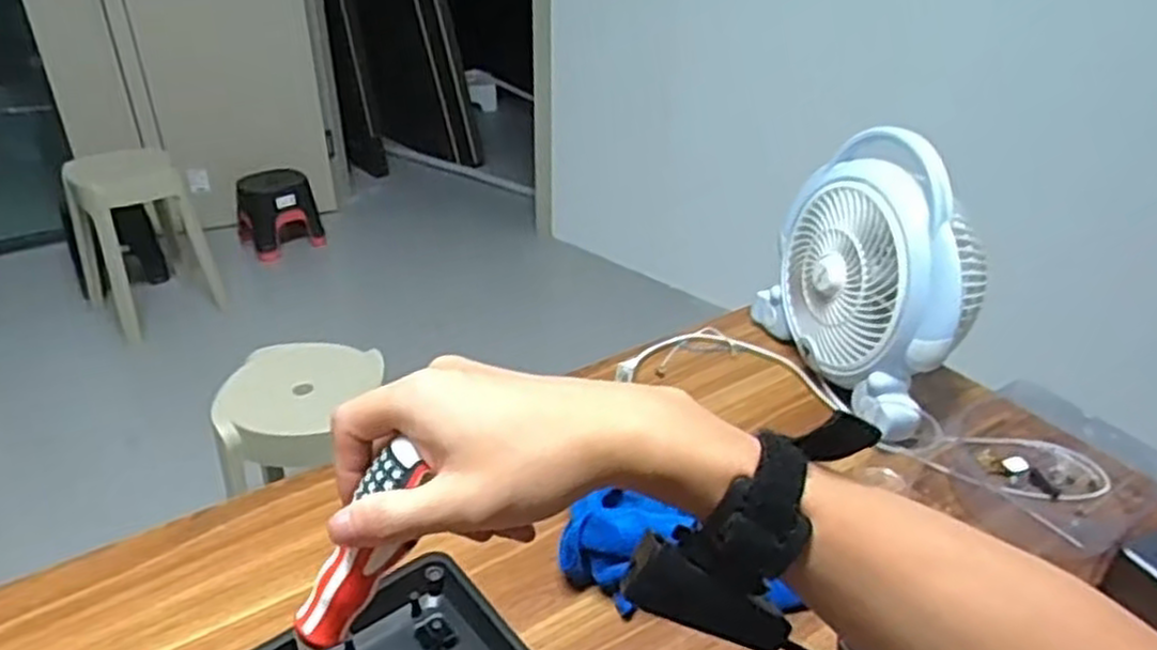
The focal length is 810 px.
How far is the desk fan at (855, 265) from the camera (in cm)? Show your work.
Endpoints: (934, 147), (815, 374)
Actual size ≈ 25.9 cm
Apparent size = √((934 − 815)² + (374 − 147)²) = 256 px
Distance from the camera = focal length × actual size ÷ apparent size = 810 × 25.9 ÷ 256 = 81.9 cm
